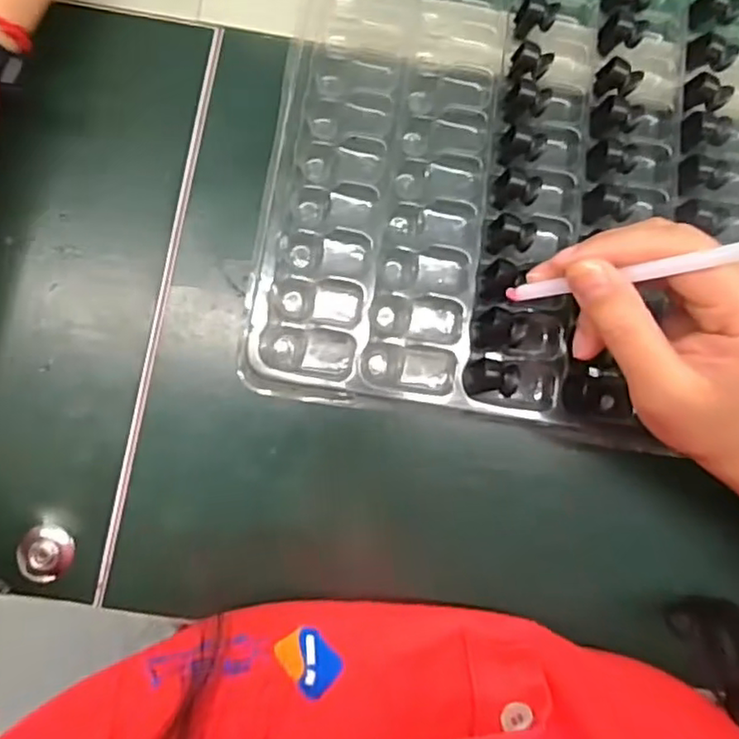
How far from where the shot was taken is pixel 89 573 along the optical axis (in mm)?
316

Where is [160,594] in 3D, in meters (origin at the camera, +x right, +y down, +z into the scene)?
(-0.099, 0.103, 0.316)

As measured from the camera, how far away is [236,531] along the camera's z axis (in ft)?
1.05

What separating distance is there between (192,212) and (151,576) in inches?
7.02

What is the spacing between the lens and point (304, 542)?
12.65 inches

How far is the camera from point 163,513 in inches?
12.46

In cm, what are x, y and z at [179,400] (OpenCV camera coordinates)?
(-9.5, 1.3, 32.0)

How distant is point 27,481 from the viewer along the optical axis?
316 mm

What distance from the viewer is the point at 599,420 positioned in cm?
32.9

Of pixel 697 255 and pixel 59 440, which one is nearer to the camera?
pixel 697 255

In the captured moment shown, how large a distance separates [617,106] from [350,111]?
0.14 metres

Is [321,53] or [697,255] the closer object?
[697,255]

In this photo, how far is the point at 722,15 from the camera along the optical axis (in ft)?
1.05

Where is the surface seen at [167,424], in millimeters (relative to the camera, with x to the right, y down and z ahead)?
(-100, 25, 319)

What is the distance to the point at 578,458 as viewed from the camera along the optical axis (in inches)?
13.02

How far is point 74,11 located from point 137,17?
0.104 ft

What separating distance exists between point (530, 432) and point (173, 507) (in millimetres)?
180

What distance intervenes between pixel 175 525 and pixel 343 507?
0.08m

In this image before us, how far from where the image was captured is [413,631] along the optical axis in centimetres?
28.3

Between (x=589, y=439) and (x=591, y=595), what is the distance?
2.94 inches
